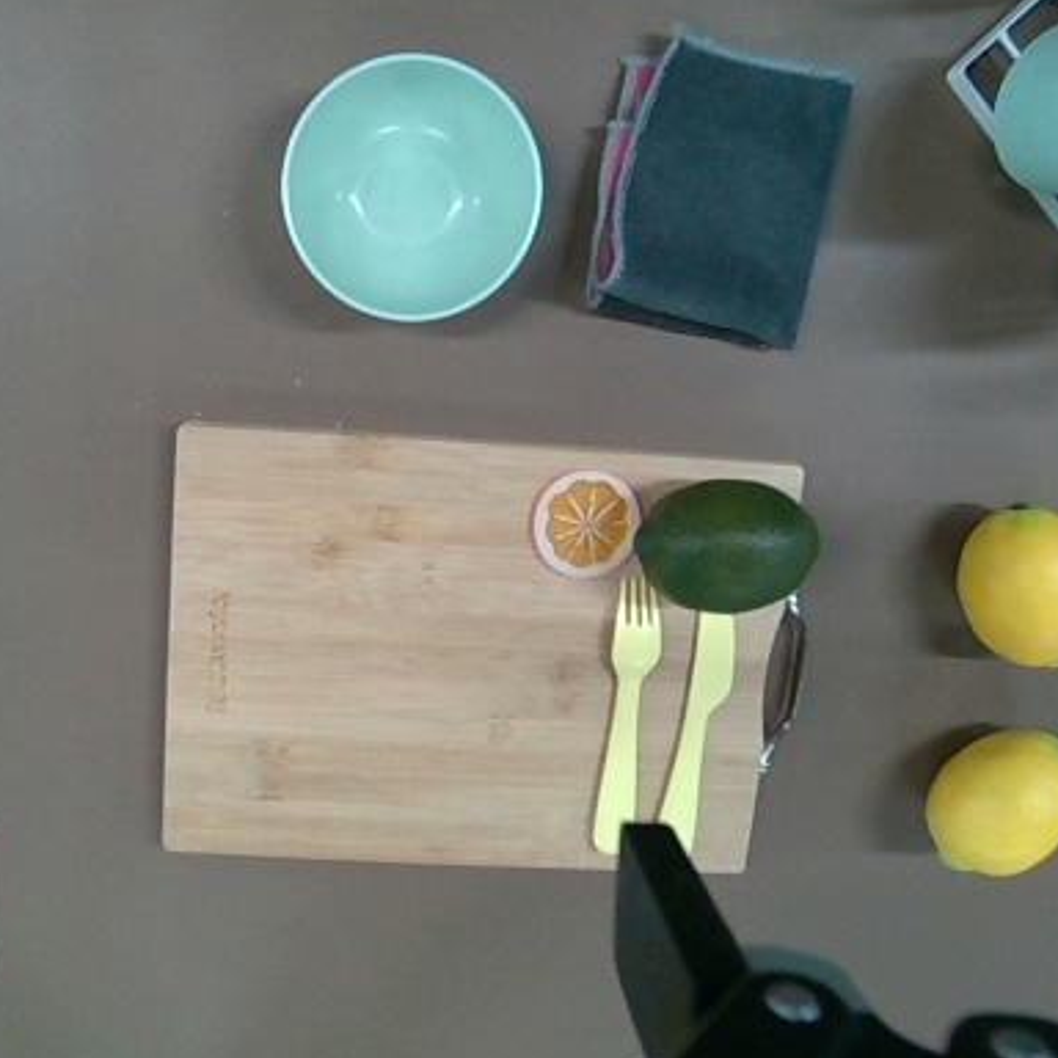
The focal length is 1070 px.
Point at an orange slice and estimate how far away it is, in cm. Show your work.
Location: (588, 511)
Endpoints: (586, 472), (586, 577)
Apparent size = 577 − 472 = 105 px
Real size ≈ 5.6 cm
Distance from the camera = focal length × real size ÷ apparent size = 1070 × 5.6 ÷ 105 = 57.1 cm
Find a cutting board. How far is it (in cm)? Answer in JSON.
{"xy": [392, 687], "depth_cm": 57.5}
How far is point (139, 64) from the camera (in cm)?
52.8
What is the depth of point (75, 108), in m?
0.530
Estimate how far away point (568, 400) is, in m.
0.564
